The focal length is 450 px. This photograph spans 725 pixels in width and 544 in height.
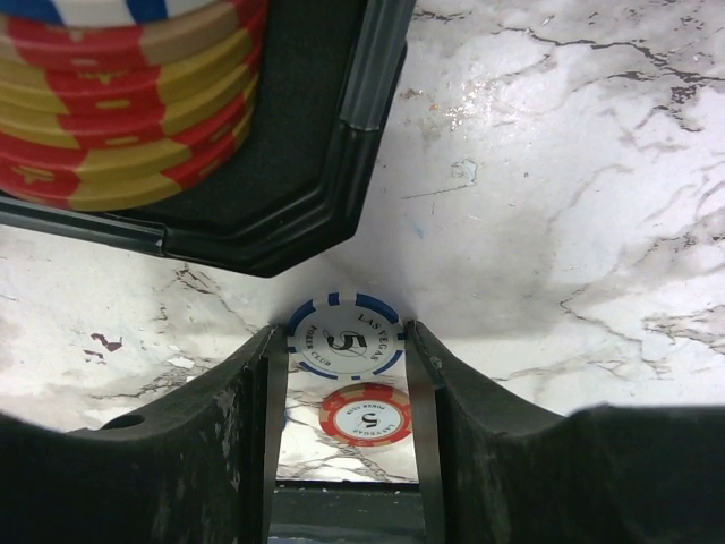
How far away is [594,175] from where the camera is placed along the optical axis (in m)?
0.115

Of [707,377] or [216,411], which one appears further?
[707,377]

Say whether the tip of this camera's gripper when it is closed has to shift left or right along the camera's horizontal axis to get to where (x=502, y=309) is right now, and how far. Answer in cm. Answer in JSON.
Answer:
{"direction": "right", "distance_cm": 5.0}

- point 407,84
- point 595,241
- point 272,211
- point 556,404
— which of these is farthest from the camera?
point 556,404

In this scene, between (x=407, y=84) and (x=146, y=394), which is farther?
(x=146, y=394)

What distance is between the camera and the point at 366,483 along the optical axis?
218 millimetres

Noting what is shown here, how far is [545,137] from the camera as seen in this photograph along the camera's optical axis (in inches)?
4.28

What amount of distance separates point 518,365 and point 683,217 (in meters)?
0.071

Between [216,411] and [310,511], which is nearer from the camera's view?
[216,411]

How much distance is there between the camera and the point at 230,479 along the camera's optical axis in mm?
77

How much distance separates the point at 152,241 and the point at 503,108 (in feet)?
0.271

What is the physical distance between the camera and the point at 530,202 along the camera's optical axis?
0.394 feet

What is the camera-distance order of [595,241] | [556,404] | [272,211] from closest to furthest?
[272,211], [595,241], [556,404]

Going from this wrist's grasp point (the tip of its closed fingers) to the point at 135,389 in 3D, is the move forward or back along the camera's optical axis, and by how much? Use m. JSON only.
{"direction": "forward", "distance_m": 0.021}

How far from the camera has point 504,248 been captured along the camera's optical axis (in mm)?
130

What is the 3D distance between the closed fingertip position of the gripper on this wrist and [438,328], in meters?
0.030

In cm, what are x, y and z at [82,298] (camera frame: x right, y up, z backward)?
(-9.1, -0.8, -14.1)

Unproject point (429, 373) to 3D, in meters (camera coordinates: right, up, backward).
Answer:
(0.014, -0.021, -0.095)

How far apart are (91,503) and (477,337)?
127 millimetres

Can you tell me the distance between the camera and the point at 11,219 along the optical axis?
0.061 metres

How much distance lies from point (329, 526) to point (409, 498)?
2.27 inches

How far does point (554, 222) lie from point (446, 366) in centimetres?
5.5

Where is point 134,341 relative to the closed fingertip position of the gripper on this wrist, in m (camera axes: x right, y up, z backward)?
(-0.075, -0.004, -0.004)

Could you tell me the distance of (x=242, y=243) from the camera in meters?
0.065

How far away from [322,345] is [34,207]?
10.0cm

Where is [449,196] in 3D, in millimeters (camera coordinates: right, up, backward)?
(22, 21, -119)

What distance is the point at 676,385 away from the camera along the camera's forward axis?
0.561 ft
